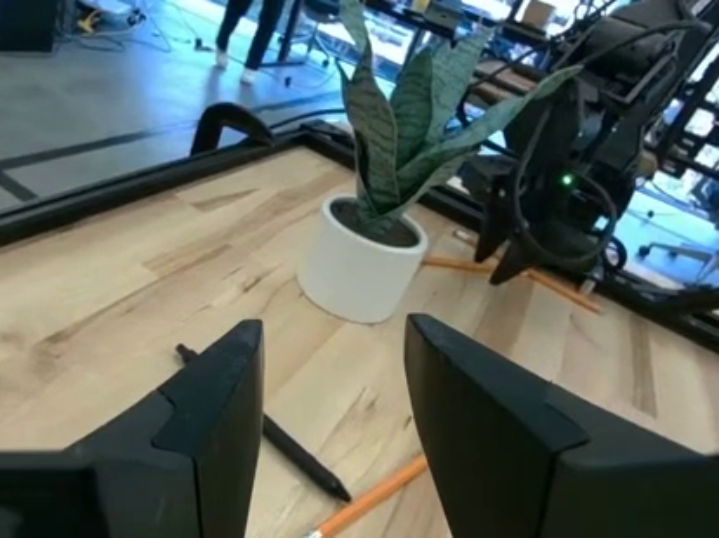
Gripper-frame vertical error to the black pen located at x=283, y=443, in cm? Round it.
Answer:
17 centimetres down
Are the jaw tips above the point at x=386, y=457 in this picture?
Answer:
yes
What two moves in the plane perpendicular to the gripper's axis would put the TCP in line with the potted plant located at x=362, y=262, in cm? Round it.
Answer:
5 centimetres to the right; 11 centimetres down
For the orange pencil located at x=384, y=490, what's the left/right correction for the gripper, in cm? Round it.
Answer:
5 centimetres to the right
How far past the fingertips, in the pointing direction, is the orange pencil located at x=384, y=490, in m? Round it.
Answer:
0.17 metres
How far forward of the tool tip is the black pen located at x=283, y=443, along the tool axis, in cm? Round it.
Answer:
18 centimetres
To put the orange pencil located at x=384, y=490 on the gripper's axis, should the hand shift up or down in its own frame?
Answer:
down
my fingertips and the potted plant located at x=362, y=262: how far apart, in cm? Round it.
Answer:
35 centimetres
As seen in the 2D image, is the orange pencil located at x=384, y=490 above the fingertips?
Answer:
no
